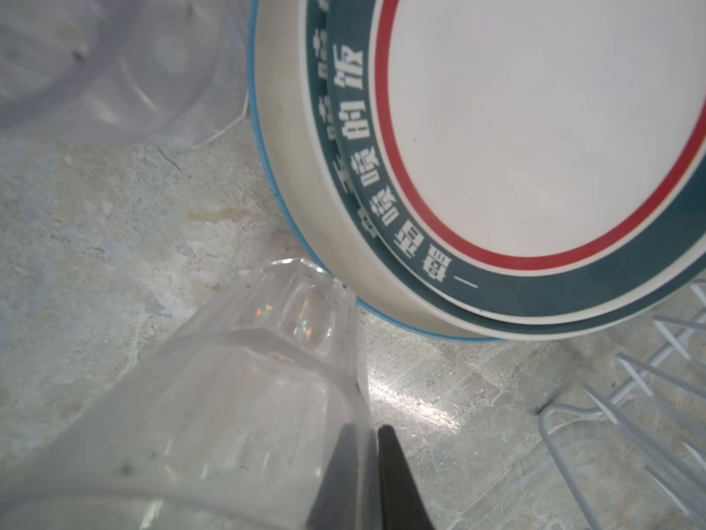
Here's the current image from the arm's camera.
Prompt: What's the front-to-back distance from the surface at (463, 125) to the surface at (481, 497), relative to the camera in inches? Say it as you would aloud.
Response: three inches

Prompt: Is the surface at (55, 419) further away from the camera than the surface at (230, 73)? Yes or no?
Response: yes

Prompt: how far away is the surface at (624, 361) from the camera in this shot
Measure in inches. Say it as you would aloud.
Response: six inches

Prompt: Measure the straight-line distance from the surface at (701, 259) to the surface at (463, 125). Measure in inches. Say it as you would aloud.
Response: five inches

